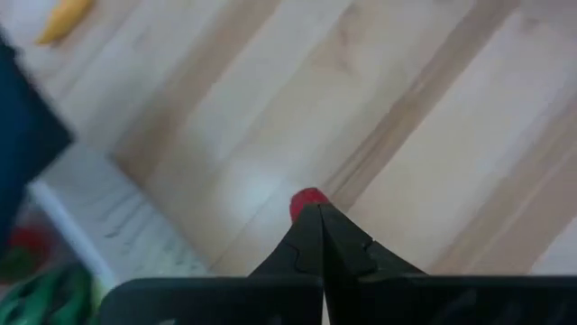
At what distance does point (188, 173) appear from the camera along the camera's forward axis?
206mm

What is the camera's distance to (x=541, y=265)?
0.149 meters

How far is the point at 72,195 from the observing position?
0.141m

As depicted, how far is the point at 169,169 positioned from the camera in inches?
8.30

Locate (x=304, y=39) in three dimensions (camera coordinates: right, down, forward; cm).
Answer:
(1.1, -8.7, 20.3)

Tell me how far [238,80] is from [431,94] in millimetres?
128

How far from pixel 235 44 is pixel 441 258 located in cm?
19.5

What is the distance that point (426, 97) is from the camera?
0.177 m

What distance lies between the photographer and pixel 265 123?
0.199 metres

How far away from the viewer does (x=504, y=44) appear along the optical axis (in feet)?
0.562

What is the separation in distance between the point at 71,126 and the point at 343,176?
0.225 metres

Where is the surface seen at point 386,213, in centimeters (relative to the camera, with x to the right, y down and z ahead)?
(5.7, 2.9, 17.1)

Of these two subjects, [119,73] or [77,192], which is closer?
[77,192]

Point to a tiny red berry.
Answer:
(306, 202)

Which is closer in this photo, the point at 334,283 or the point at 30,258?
the point at 334,283

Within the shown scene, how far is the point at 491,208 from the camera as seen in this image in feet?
0.521

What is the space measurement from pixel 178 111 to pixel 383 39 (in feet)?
0.501

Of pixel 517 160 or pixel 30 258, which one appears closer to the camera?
pixel 517 160
